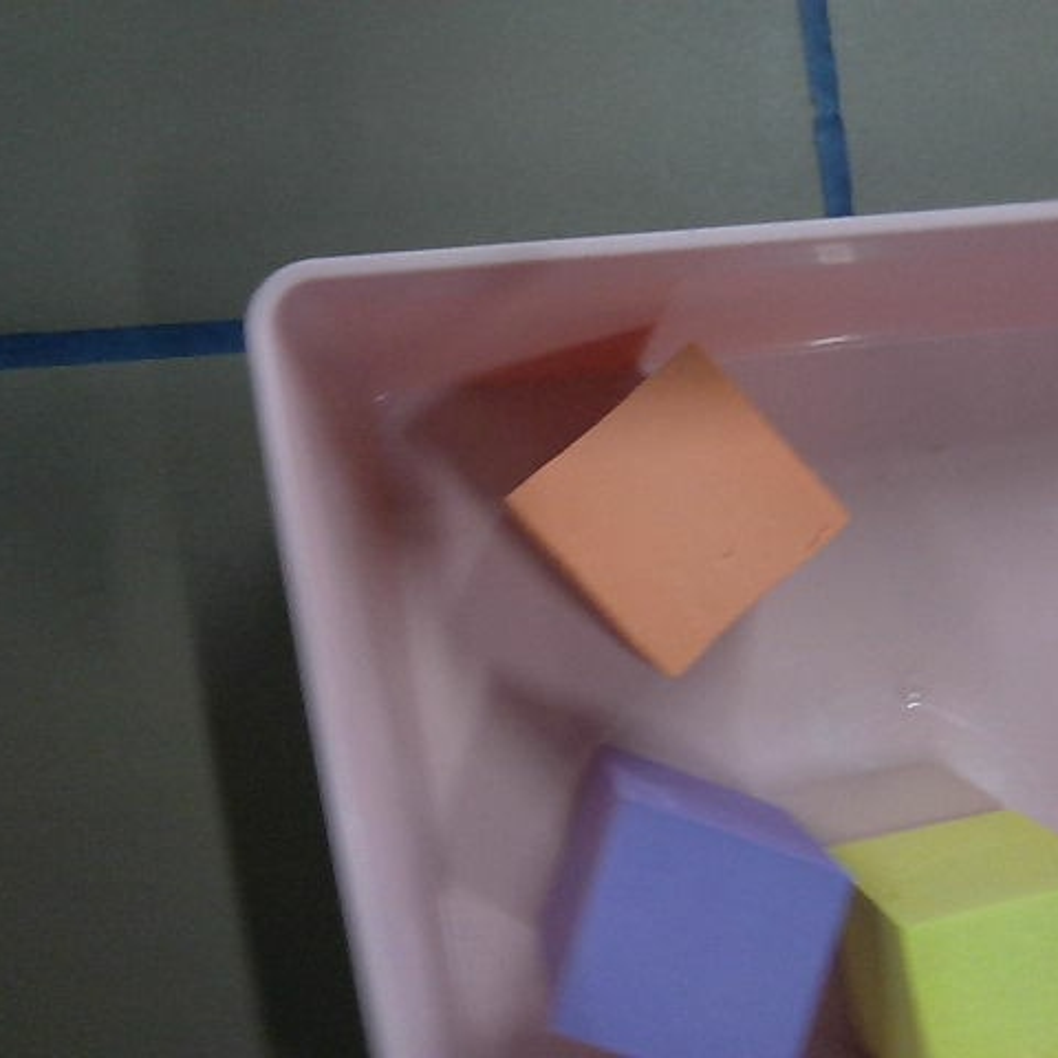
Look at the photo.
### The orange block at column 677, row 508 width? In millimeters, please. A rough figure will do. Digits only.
66

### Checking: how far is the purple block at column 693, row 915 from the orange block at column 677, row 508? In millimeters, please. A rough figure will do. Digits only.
100

